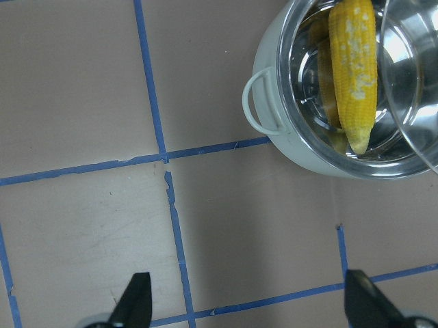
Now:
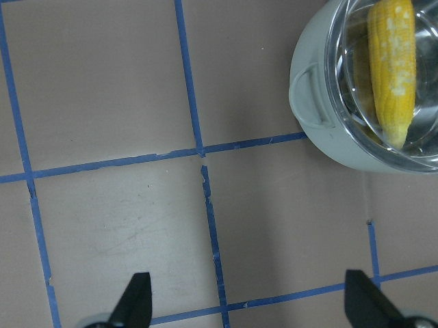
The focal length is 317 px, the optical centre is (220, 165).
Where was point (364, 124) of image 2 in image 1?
[328, 128]
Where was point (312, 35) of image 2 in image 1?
[268, 39]
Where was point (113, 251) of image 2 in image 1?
[76, 260]
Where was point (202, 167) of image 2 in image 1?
[166, 173]
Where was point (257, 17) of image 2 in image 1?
[220, 19]
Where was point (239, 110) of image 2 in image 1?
[202, 114]
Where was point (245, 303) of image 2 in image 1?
[212, 311]
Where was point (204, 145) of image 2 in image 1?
[167, 150]
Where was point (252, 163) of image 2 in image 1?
[218, 168]
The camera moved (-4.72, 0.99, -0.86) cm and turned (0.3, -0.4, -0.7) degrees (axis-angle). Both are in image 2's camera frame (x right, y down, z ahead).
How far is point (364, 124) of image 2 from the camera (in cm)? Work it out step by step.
Same point in image 1: (328, 128)
Lens distortion: small
Without the rotation = (328, 128) rotated by (-0.3, 0.4, 0.7) degrees = (331, 131)
Shift in x = 331 - 364 = -33 px
Pixels from centre = 331 - 220 = 111 px
Depth = (focal length * move right - pixels from centre * move ahead) / shift = (317 * (-4.72) - 111 * (-0.86)) / (-33) = (-1496.24 - (-95.46)) / (-33) = -1400.78 / (-33) = 42.4 cm
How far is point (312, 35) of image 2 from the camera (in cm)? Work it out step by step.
Same point in image 1: (268, 39)
Lens distortion: small
Without the rotation = (268, 39) rotated by (-0.3, 0.4, 0.7) degrees = (272, 41)
Shift in x = 272 - 312 = -40 px
Pixels from centre = 272 - 220 = 52 px
Depth = (focal length * move right - pixels from centre * move ahead) / shift = (317 * (-4.72) - 52 * (-0.86)) / (-40) = (-1496.24 - (-44.72)) / (-40) = -1451.52 / (-40) = 36.3 cm
